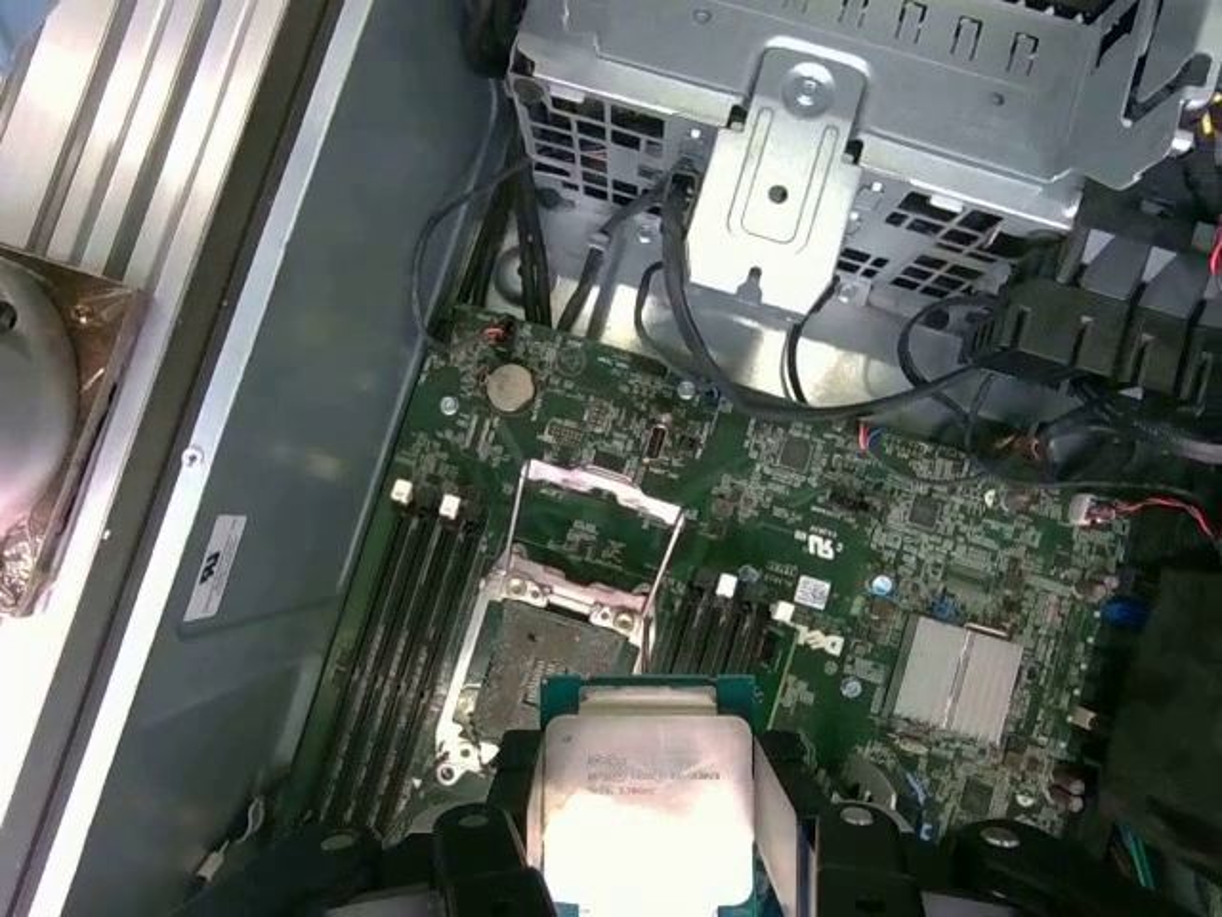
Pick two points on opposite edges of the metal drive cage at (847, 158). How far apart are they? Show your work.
True span: about 21.6 cm
Edges: (531, 158), (1163, 158)
Span in pixels = 1163 - 531 = 632 px
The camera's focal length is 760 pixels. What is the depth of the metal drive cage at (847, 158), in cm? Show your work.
Distance = focal length * true span / span in pixels = 760 * 21.6 / 632 = 26.0 cm
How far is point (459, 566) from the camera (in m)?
0.315
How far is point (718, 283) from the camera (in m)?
0.242
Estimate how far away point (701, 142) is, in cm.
25.8
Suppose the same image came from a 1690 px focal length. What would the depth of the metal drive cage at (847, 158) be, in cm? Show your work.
Distance = focal length * true span / span in pixels = 1690 * 21.6 / 632 = 57.8 cm
